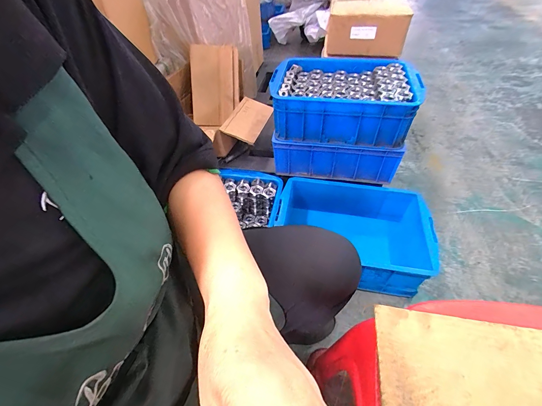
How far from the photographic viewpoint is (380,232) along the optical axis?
0.923 m

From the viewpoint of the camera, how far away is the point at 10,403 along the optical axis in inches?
5.39

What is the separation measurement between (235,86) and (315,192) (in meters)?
0.555

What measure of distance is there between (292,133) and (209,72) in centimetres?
49.5

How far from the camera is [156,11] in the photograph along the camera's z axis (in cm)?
102.9

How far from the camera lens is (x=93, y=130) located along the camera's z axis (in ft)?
0.601

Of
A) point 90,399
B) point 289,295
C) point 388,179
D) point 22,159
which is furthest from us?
point 388,179

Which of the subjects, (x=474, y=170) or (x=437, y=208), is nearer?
(x=437, y=208)

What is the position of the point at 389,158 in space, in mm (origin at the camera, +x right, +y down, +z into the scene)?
(367, -137, 827)

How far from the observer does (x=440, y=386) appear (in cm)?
24.3

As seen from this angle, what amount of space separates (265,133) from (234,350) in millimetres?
977

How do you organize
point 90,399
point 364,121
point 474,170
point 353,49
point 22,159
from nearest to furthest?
1. point 22,159
2. point 90,399
3. point 364,121
4. point 353,49
5. point 474,170

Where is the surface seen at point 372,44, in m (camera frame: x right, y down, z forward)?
(0.361, -0.563, 0.949)

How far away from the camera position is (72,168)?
0.168 m

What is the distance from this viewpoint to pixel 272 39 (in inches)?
97.17

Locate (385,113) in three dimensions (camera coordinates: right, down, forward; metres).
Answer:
(0.306, -0.239, 0.715)

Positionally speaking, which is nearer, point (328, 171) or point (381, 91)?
point (381, 91)

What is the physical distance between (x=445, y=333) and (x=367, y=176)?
0.680 m

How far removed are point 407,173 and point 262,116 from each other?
68.2cm

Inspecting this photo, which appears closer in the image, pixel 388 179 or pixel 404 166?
pixel 388 179

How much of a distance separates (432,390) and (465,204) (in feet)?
3.333

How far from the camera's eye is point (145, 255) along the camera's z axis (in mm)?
207

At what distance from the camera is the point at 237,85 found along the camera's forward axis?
109.8cm
